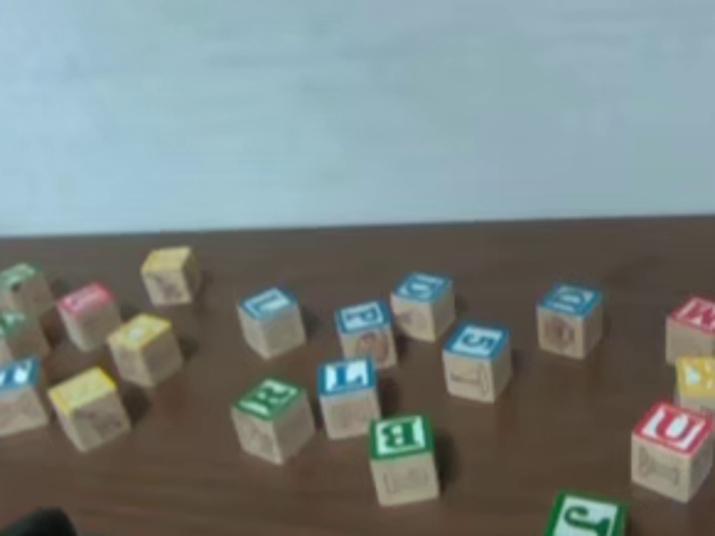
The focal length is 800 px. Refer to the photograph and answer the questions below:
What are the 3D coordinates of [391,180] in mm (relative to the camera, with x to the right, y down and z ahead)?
(30, -70, 645)

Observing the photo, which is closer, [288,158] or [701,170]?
[701,170]

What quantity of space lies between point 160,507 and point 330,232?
300 millimetres

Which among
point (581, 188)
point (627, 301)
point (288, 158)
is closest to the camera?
point (627, 301)

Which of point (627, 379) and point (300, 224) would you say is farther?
point (300, 224)

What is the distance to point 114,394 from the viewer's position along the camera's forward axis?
468 mm

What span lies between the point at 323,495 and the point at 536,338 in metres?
0.169

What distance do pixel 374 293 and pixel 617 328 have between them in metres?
0.173

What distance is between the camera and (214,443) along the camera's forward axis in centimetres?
45.9

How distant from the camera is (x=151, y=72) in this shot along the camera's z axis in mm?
652

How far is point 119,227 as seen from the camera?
733 millimetres

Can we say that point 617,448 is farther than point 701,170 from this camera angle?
No

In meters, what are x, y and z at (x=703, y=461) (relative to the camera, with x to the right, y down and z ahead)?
(0.162, 0.091, 0.354)

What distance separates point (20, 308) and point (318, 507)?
319 mm

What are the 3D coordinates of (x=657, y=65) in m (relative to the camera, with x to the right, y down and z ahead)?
(0.215, -0.145, 0.548)

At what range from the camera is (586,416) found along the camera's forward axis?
419 mm

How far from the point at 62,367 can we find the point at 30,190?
0.243m

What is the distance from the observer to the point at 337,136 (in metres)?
0.638

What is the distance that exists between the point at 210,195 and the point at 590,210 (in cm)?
31.7

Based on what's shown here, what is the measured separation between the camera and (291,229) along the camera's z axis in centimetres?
68.6

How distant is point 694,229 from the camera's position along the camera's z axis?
1.885 ft

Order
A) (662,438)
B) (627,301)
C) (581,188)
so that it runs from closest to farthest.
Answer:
(662,438), (627,301), (581,188)

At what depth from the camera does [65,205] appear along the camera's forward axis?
0.737 meters
